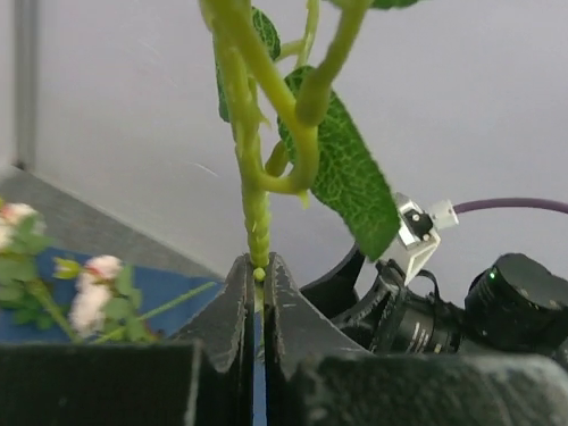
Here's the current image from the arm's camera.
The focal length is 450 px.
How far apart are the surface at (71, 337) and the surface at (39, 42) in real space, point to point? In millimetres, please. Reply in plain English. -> About 495 millimeters, straight-line.
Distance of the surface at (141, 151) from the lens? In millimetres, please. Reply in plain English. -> About 792 millimeters.
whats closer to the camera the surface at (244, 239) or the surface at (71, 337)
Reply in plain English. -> The surface at (71, 337) is closer.
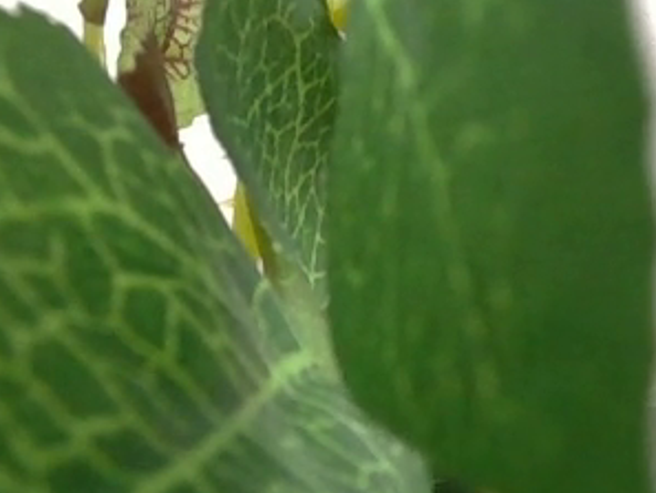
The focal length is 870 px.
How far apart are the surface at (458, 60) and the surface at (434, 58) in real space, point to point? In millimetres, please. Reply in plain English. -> About 3 millimeters, straight-line.
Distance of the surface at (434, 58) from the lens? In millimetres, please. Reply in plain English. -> About 63 millimeters.
